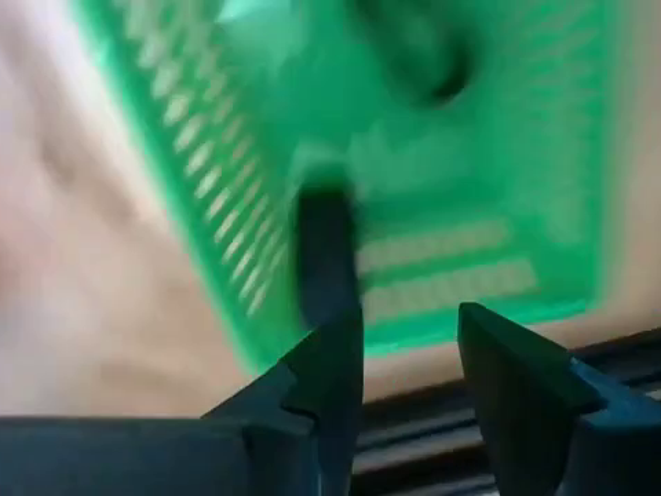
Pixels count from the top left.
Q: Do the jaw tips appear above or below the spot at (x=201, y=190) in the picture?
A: below
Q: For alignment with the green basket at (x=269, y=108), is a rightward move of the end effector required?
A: no
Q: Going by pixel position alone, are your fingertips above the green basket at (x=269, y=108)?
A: no
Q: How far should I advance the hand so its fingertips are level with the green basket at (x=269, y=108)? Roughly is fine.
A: 0.07 metres
